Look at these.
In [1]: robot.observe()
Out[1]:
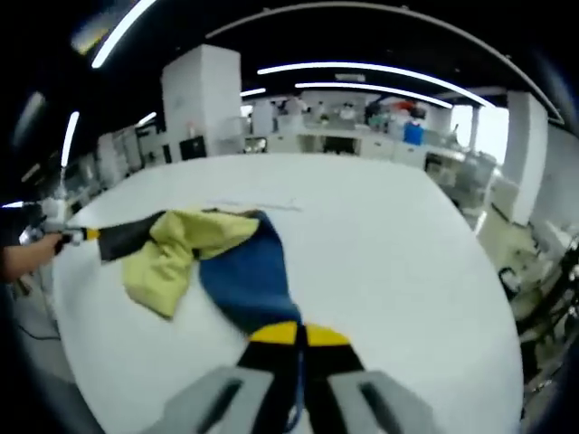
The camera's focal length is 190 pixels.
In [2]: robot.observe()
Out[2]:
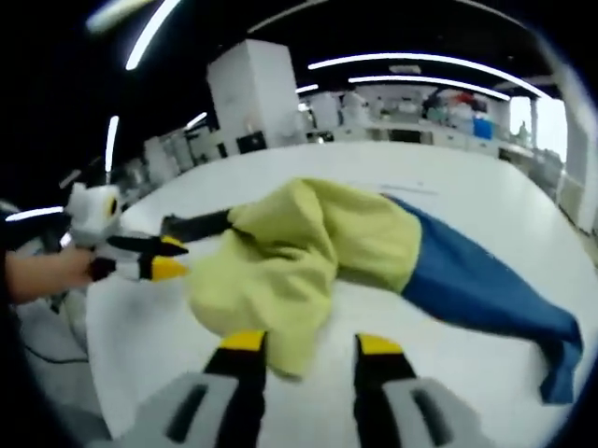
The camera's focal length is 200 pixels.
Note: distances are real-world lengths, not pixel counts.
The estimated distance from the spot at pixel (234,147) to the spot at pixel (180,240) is 295cm.
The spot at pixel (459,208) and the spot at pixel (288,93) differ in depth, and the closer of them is the spot at pixel (459,208).
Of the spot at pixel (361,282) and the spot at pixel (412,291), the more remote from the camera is the spot at pixel (361,282).
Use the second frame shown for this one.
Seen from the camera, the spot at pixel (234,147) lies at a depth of 269cm.
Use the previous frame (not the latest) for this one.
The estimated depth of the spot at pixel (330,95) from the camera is 487cm.
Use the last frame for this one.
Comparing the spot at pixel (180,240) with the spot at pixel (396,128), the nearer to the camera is the spot at pixel (180,240).
